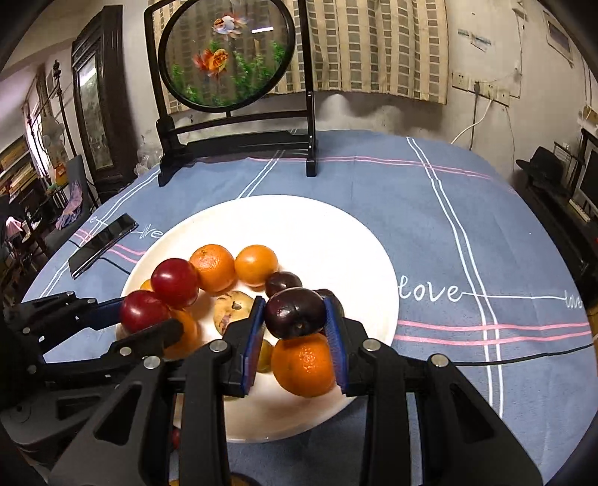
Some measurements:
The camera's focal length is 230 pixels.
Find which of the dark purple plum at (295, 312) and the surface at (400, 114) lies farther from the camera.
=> surface at (400, 114)
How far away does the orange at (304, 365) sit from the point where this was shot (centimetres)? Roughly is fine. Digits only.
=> 12
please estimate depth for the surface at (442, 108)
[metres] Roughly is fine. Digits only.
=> 0.74
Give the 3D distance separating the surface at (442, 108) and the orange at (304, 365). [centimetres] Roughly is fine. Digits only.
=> 112
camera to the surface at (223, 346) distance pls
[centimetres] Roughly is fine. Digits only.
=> 8
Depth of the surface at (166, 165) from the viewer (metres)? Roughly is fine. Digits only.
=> 0.46
